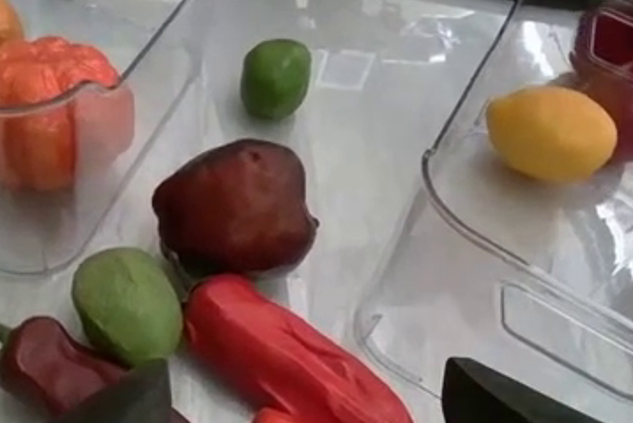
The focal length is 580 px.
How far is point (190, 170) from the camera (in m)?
0.259
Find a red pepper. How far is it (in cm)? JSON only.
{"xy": [301, 370], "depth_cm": 24.1}
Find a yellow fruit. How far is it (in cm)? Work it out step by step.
Location: (549, 131)
Opposite edges: (550, 85), (550, 181)
Apparent span = 181 - 85 = 96 px
Real span ~ 6.0 cm
Distance from the camera = focal length * real span / apparent span = 580 * 6.0 / 96 = 36.2 cm
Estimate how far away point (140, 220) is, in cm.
30.5
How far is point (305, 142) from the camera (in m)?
0.368
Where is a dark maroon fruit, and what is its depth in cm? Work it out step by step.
Location: (234, 206)
Opposite edges: (158, 233), (304, 197)
Apparent span = sqrt((304 - 158)**2 + (233 - 197)**2) = 150 px
Real span ~ 6.9 cm
Distance from the camera = focal length * real span / apparent span = 580 * 6.9 / 150 = 26.7 cm
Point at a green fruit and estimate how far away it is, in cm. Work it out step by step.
Location: (128, 303)
Opposite edges: (81, 321), (179, 289)
Apparent span = sqrt((179 - 81)**2 + (321 - 289)**2) = 103 px
Real span ~ 4.2 cm
Distance from the camera = focal length * real span / apparent span = 580 * 4.2 / 103 = 23.7 cm
